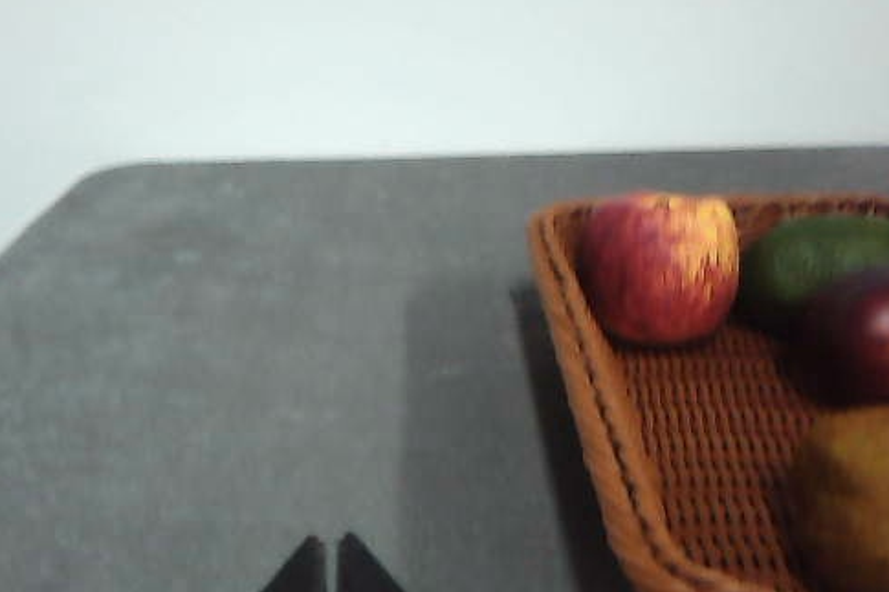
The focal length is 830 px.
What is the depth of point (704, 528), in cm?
29.5
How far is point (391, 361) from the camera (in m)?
0.418
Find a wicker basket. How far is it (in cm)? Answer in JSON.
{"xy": [691, 431], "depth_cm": 34.4}
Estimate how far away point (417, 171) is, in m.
0.681
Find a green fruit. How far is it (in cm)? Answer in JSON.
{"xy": [814, 250], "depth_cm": 37.5}
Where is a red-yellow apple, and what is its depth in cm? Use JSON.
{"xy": [658, 253], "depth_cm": 36.4}
